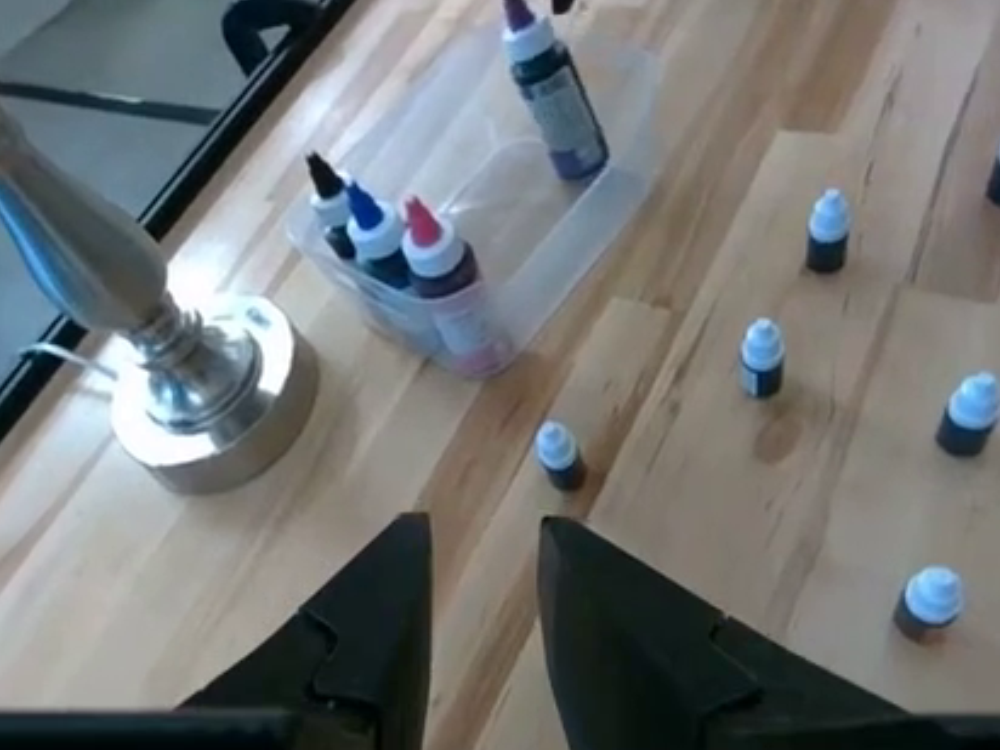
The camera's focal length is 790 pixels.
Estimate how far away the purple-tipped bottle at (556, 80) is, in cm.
42.8
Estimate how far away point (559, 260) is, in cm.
48.1
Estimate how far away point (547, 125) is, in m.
0.460
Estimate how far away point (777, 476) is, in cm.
37.0
